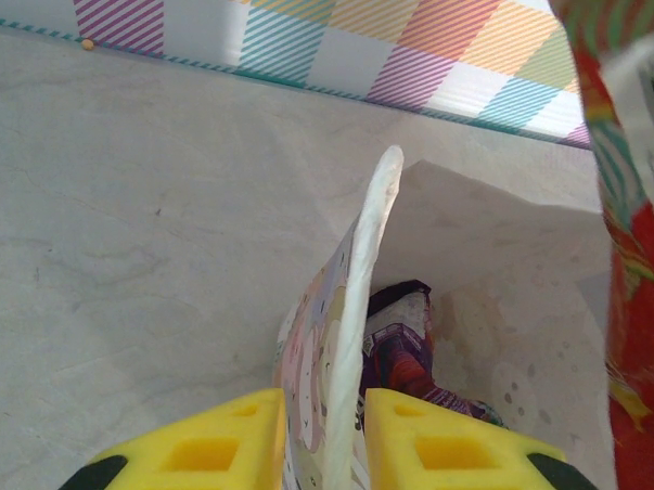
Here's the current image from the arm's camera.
Input: How far do you reckon point <9, 208> is from point <17, 288>?
[A] 75 mm
[B] 129 mm
Output: [A] 75 mm
Input: Say which is more distant from the camera: point <309, 235> or point <17, 288>.
[A] point <309, 235>
[B] point <17, 288>
Output: [A] point <309, 235>
Input: Point <426, 425> vs point <80, 292>: is the first one nearer the camera?
[A] No
[B] Yes
Output: [B] Yes
Input: How far away from the viewer does point <216, 47> sit?
[A] 315 mm
[B] 499 mm
[C] 199 mm
Output: [B] 499 mm
Input: depth of point <9, 208>
[A] 739 mm
[B] 364 mm
Output: [B] 364 mm
Input: Please verify whether the lens is less than 220 mm from point <16, 210>.
[A] Yes
[B] No
Output: [B] No
